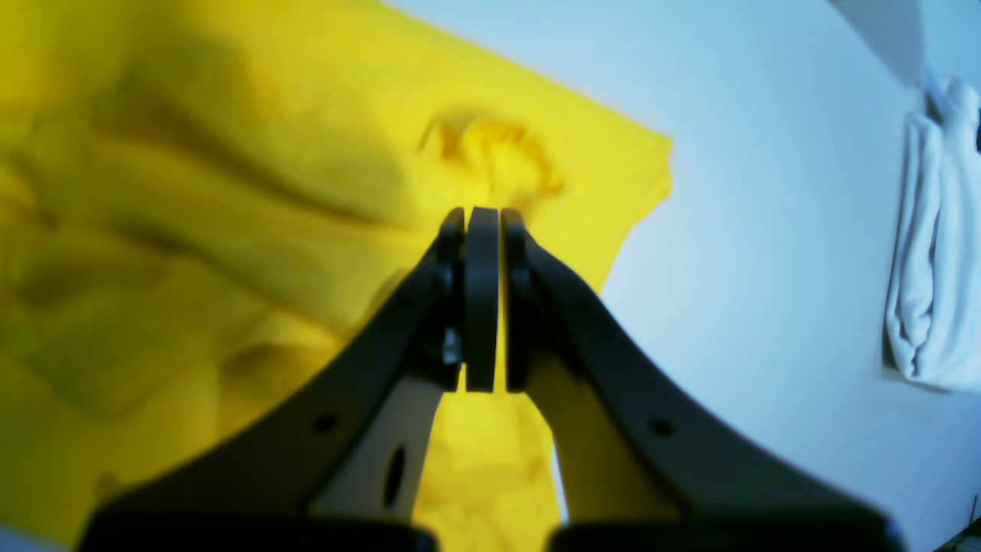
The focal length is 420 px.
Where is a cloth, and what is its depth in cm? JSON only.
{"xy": [935, 286], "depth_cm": 33.9}
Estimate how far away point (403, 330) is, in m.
0.08
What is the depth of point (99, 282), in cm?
14.5
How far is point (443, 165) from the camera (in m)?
0.19
